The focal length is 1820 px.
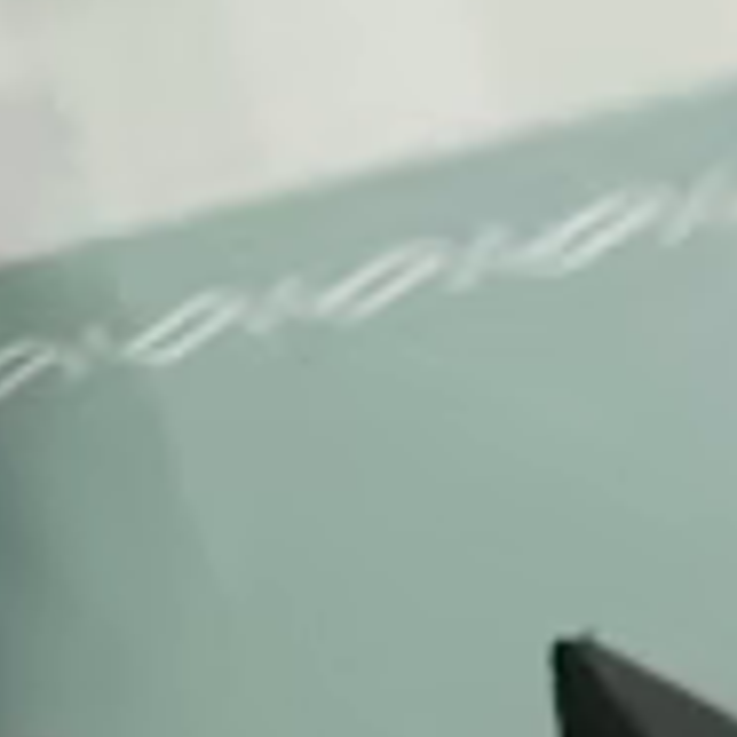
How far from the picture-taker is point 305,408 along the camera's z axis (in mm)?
319

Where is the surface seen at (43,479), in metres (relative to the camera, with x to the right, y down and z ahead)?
(-0.060, 0.021, 0.332)

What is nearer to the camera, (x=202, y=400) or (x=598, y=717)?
(x=598, y=717)

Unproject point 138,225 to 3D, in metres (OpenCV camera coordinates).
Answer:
(-0.041, -0.025, 0.321)

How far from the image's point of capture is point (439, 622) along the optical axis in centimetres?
32.0

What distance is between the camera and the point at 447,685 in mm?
322

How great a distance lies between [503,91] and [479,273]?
0.031m

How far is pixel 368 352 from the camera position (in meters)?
0.316

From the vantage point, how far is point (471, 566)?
31.7cm

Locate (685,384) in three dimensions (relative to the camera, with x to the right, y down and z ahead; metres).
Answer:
(0.052, 0.003, 0.305)

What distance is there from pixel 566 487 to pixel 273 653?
0.061 m

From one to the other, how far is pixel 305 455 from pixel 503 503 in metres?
0.035

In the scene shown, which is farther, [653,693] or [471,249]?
[471,249]

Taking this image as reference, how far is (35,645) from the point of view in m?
0.337

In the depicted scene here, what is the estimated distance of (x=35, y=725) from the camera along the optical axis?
34.0 cm

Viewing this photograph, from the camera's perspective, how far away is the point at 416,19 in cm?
30.7

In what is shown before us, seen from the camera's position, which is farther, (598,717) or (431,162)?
(431,162)

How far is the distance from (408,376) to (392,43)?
0.057m

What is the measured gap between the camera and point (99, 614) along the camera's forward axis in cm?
33.3

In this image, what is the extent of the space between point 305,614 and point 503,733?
0.131ft

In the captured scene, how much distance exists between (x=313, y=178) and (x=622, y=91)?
5.4cm
